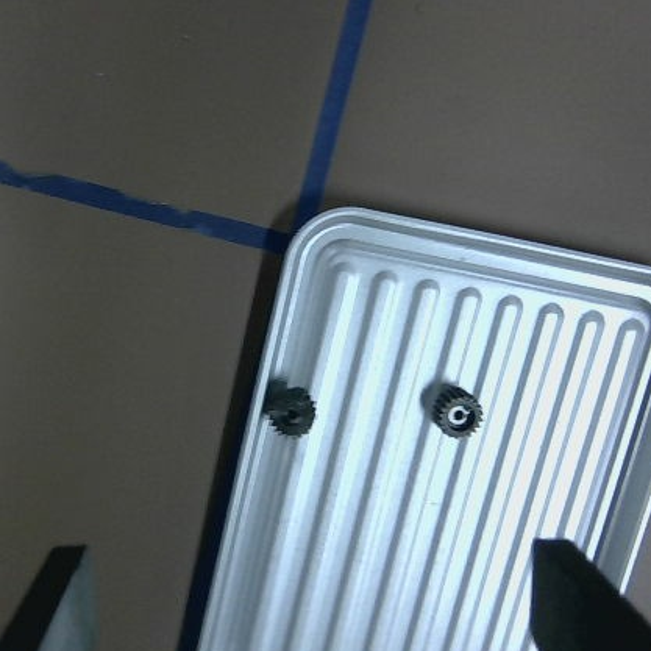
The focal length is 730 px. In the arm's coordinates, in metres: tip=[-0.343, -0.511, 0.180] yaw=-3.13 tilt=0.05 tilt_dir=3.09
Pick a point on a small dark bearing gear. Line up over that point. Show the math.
Small dark bearing gear: at (289, 406)
Going straight down, the gripper lands at: (259, 381)
Error right in the picture ≈ 0.013 m
Error up in the picture ≈ -0.011 m
Picture right, in the arm's axes = (cos(yaw), sin(yaw)) = (cos(-3.13), sin(-3.13)) = (-1.000, -0.012)
Picture up, in the arm's axes = (-sin(yaw), cos(yaw)) = (0.012, -1.000)
Move = error right × picture right + error up × picture up = 0.013 × (-1.000, -0.012) + (-0.011) × (0.012, -1.000) = (-0.013, 0.011) m
Target = tip + move = (-0.343, -0.511) + (-0.013, 0.011) = (-0.356, -0.500) m
Length of the move = √((-0.013)² + 0.011²) = 0.017 m
Already lined up (within 0.02 m)? 0.017 < 0.02, so yes
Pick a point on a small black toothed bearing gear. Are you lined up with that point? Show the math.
Small black toothed bearing gear: at (456, 408)
Going straight down, the gripper lands at: (259, 381)
Error right in the picture ≈ 0.091 m
Error up in the picture ≈ -0.016 m
Picture right, in the arm's axes = (cos(yaw), sin(yaw)) = (cos(-3.13), sin(-3.13)) = (-1.000, -0.012)
Picture up, in the arm's axes = (-sin(yaw), cos(yaw)) = (0.012, -1.000)
Move = error right × picture right + error up × picture up = 0.091 × (-1.000, -0.012) + (-0.016) × (0.012, -1.000) = (-0.091, 0.015) m
Target = tip + move = (-0.343, -0.511) + (-0.091, 0.015) = (-0.434, -0.496) m
Length of the move = √((-0.091)² + 0.015²) = 0.092 m
Lined up (within 0.02 m)? 0.092 ≥ 0.02, so no
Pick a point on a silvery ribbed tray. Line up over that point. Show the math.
Silvery ribbed tray: at (377, 551)
Going straight down, the gripper lands at: (259, 381)
Error right in the picture ≈ 0.057 m
Error up in the picture ≈ -0.091 m
Picture right, in the arm's axes = (cos(yaw), sin(yaw)) = (cos(-3.13), sin(-3.13)) = (-1.000, -0.012)
Picture up, in the arm's axes = (-sin(yaw), cos(yaw)) = (0.012, -1.000)
Move = error right × picture right + error up × picture up = 0.057 × (-1.000, -0.012) + (-0.091) × (0.012, -1.000) = (-0.058, 0.090) m
Target = tip + move = (-0.343, -0.511) + (-0.058, 0.090) = (-0.401, -0.421) m
Length of the move = √((-0.058)² + 0.090²) = 0.107 m
Already lined up (within 0.02 m)? 0.107 ≥ 0.02, so no
